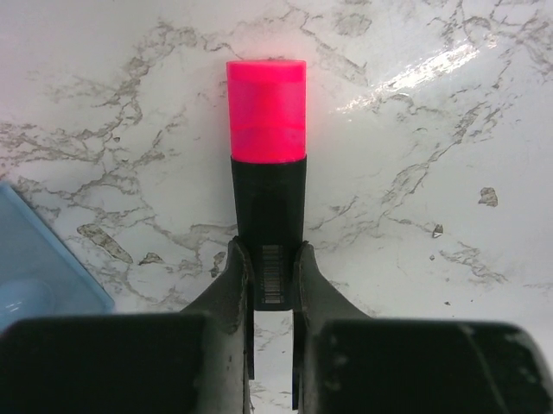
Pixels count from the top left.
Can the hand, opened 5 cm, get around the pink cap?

Yes.

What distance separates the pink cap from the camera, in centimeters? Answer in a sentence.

That's 10.6 cm.

